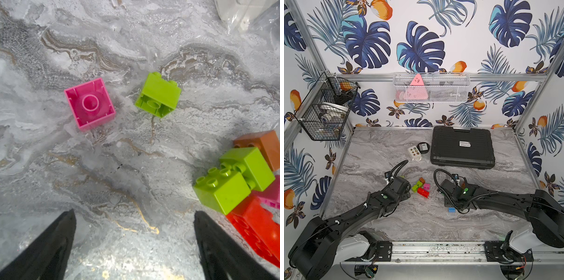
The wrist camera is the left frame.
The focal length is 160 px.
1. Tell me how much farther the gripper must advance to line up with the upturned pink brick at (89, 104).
65mm
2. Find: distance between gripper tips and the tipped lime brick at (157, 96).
88mm
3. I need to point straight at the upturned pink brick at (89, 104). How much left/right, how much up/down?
left by 37mm, up by 49mm
